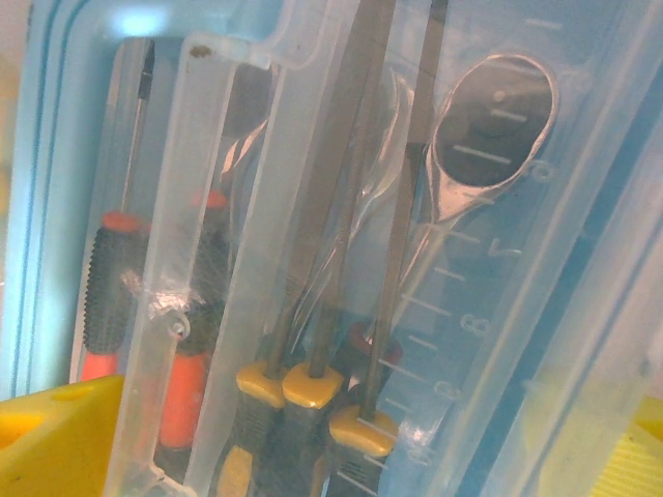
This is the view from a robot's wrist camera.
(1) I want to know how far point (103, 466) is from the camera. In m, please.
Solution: 0.078
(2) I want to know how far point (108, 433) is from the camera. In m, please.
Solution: 0.080
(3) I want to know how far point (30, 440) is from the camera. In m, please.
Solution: 0.063
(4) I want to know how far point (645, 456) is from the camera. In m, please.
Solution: 0.060
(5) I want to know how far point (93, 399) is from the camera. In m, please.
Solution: 0.077
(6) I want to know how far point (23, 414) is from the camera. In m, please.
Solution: 0.072
